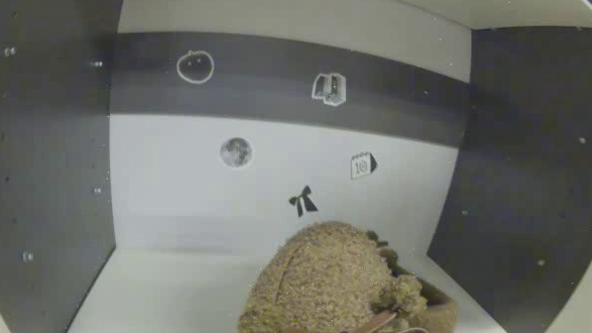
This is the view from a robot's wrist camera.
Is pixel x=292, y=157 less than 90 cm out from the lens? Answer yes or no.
yes
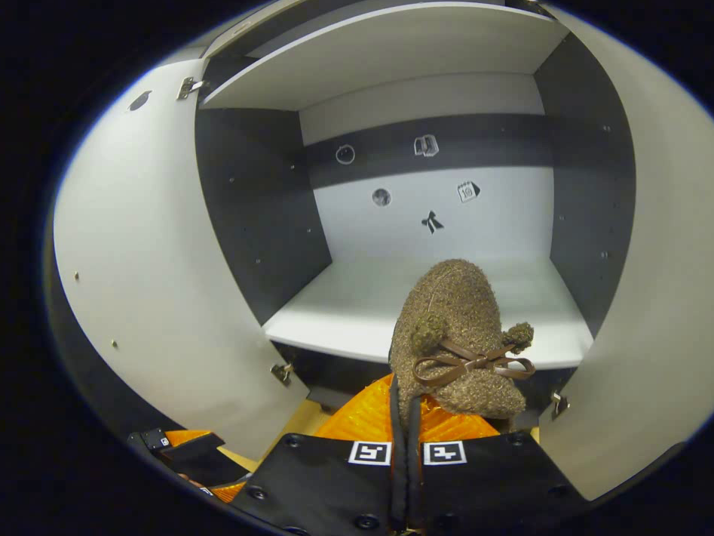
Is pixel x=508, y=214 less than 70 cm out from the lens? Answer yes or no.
yes
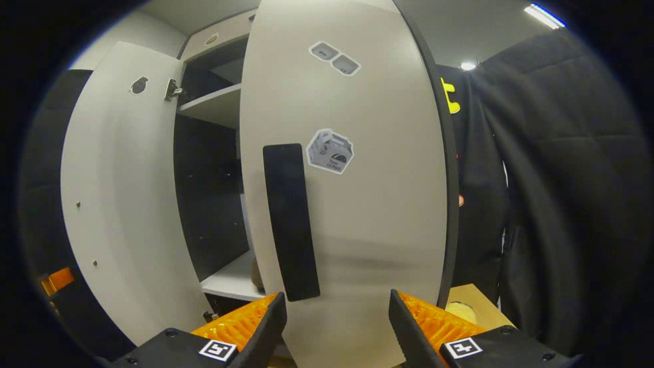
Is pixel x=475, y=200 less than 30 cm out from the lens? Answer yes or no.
no
